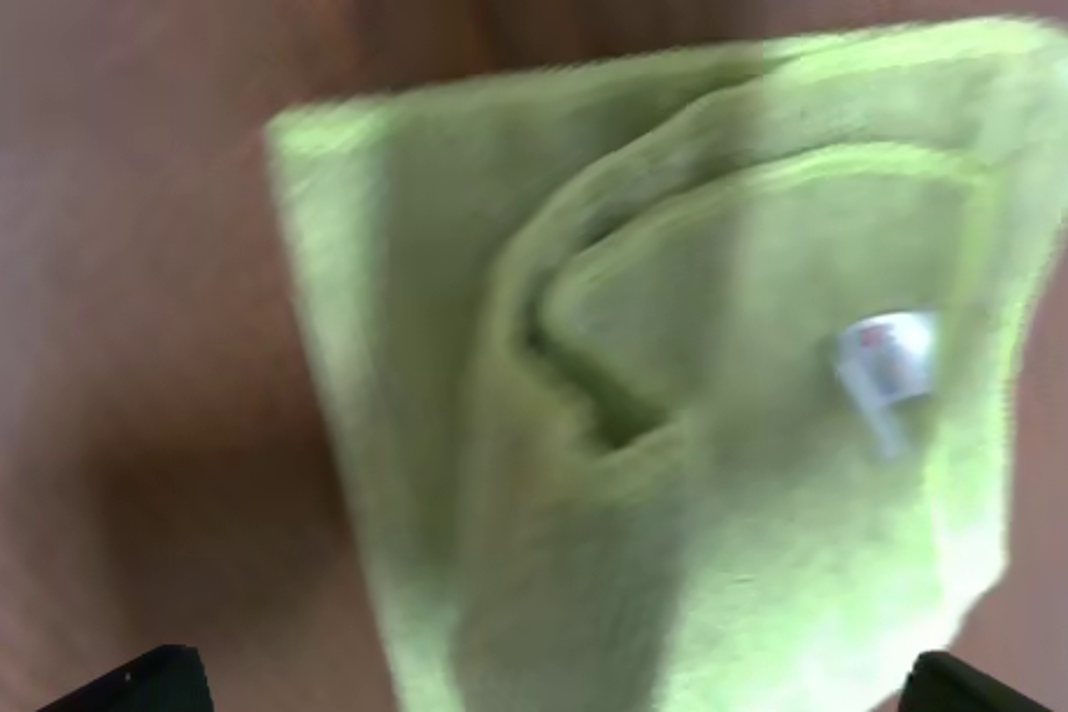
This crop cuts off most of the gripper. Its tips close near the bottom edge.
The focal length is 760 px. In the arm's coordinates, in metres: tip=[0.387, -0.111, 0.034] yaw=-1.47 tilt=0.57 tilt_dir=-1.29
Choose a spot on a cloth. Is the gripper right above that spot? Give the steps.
Cloth: pixel (729, 466)
Going straight down, the gripper lands at: (406, 539)
Offset right in the picture ≈ 0.059 m
Offset up in the picture ≈ 0.007 m
Picture right, in the arm's axes = (cos(yaw), sin(yaw)) = (cos(-1.47), sin(-1.47)) = (0.101, -0.995)
Picture up, in the arm's axes = (-sin(yaw), cos(yaw)) = (0.995, 0.101)
Move = offset right × picture right + offset up × picture up = 0.059 × (0.101, -0.995) + 0.007 × (0.995, 0.101) = (0.013, -0.058) m
Goal = tip + move = (0.387, -0.111) + (0.013, -0.058) = (0.400, -0.169) m
Length of the move = √(0.013² + (-0.058)²) = 0.059 m
Lined up (within 0.02 m)? 0.059 ≥ 0.02, so no
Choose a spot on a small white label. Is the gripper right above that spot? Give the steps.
Small white label: pixel (885, 361)
Going straight down, the gripper lands at: (406, 539)
Offset right in the picture ≈ 0.097 m
Offset up in the picture ≈ 0.023 m
Picture right, in the arm's axes = (cos(yaw), sin(yaw)) = (cos(-1.47), sin(-1.47)) = (0.101, -0.995)
Picture up, in the arm's axes = (-sin(yaw), cos(yaw)) = (0.995, 0.101)
Move = offset right × picture right + offset up × picture up = 0.097 × (0.101, -0.995) + 0.023 × (0.995, 0.101) = (0.033, -0.094) m
Goal = tip + move = (0.387, -0.111) + (0.033, -0.094) = (0.420, -0.205) m
Length of the move = √(0.033² + (-0.094)²) = 0.100 m
Lined up (within 0.02 m)? 0.100 ≥ 0.02, so no
